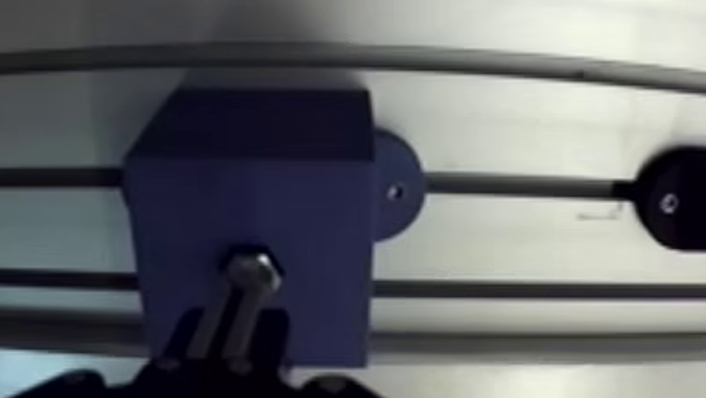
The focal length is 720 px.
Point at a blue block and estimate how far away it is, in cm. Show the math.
Location: (251, 159)
Endpoints: (132, 226), (371, 229)
Span in pixels = sqrt((371 - 132)^2 + (229 - 226)^2) = 239 px
Actual span ≈ 7.3 cm
Depth = focal length * actual span / span in pixels = 720 * 7.3 / 239 = 22.0 cm
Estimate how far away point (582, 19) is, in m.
0.25
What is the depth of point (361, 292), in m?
0.22
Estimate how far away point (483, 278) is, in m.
0.30
